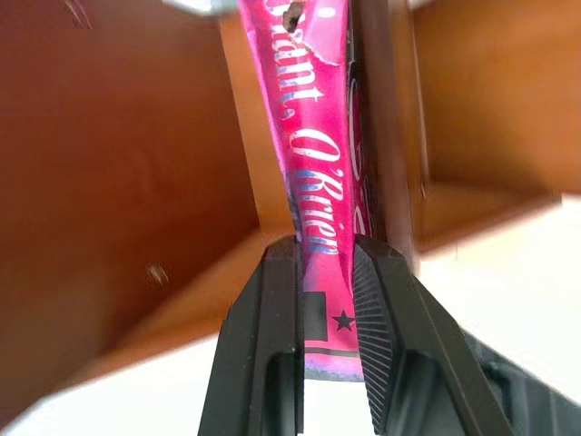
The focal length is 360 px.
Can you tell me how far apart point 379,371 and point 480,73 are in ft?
0.914

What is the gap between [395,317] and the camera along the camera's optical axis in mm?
66

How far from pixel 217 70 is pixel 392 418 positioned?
0.261m

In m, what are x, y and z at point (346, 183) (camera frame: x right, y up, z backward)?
(0.014, 0.009, -0.093)

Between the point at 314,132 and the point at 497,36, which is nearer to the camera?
the point at 314,132

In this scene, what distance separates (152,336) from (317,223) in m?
0.127

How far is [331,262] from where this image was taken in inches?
3.97

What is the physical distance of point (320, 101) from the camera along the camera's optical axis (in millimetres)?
87

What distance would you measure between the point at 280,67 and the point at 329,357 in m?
0.084

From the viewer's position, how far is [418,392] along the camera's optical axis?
6.2 centimetres

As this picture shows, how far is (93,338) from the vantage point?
15.9 centimetres

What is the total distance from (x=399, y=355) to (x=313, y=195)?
1.84 inches

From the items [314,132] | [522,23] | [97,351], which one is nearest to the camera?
[314,132]

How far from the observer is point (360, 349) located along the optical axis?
0.083 meters

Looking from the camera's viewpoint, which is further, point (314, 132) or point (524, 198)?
point (524, 198)

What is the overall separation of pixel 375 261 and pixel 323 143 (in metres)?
0.032

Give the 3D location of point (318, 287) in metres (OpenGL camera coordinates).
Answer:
(0.008, -0.020, -0.104)

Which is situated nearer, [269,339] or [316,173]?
[269,339]

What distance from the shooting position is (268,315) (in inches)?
2.62

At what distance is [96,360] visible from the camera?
0.522ft

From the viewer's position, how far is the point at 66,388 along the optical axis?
0.146 m

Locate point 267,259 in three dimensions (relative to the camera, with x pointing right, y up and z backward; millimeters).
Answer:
(-6, -9, -83)

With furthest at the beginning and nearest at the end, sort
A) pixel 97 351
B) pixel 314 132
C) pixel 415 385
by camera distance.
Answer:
pixel 97 351 → pixel 314 132 → pixel 415 385
